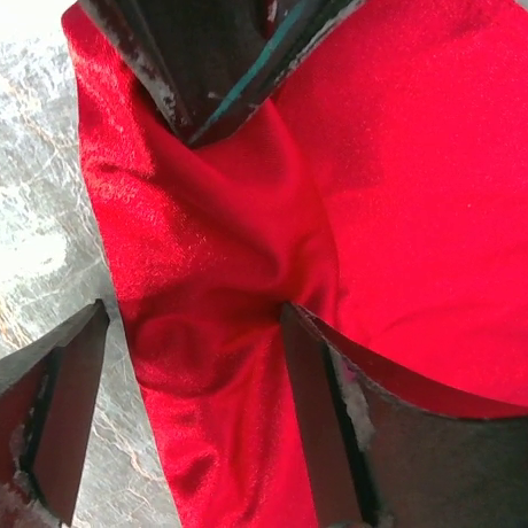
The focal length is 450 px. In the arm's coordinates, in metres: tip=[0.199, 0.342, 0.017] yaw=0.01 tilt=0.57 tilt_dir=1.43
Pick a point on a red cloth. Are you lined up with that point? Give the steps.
Red cloth: pixel (388, 198)
Spot straight below the gripper: (193, 316)
Error right in the picture ≈ 0.064 m
Error up in the picture ≈ 0.037 m
Picture right, in the arm's axes = (cos(yaw), sin(yaw)) = (cos(0.01), sin(0.01)) = (1.000, 0.010)
Picture up, in the arm's axes = (-sin(yaw), cos(yaw)) = (-0.010, 1.000)
Move = error right * picture right + error up * picture up = 0.064 * (1.000, 0.010) + 0.037 * (-0.010, 1.000) = (0.064, 0.038) m
Goal = tip + move = (0.199, 0.342) + (0.064, 0.038) = (0.263, 0.380) m
Distance to move = sqrt(0.064^2 + 0.038^2) = 0.074 m
Lined up (within 0.02 m)? 0.074 >= 0.02, so no
